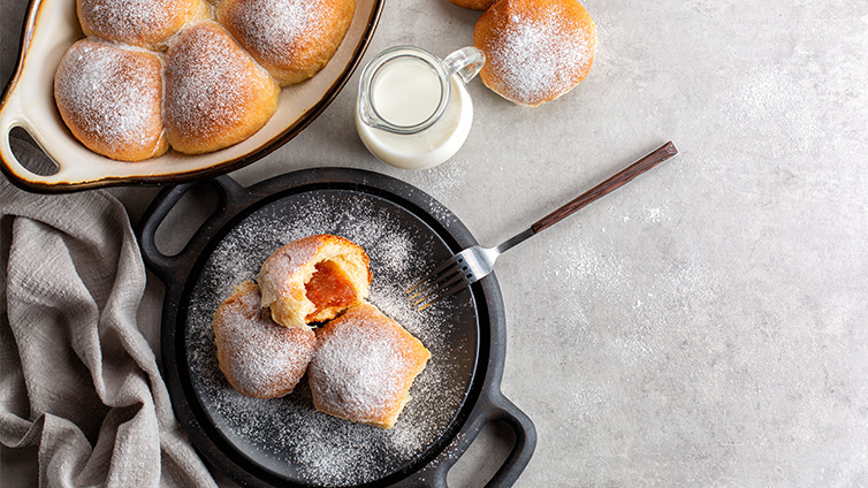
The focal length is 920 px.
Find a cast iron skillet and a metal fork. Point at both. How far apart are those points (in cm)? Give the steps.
Cast iron skillet: at (279, 206), depth ≈ 60.6 cm
Metal fork: at (487, 256), depth ≈ 59.8 cm
Difference across the image ≈ 14.0 cm
Depth difference = 60.6 - 59.8 = 0.8 cm
Total distance = √(difference across the image² + depth difference²) = √(14.0² + 0.8²) = 14.0 cm
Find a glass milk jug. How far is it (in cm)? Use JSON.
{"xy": [416, 105], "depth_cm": 57.3}
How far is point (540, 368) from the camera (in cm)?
62.0
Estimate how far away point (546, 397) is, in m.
0.619
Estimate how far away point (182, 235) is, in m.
0.624
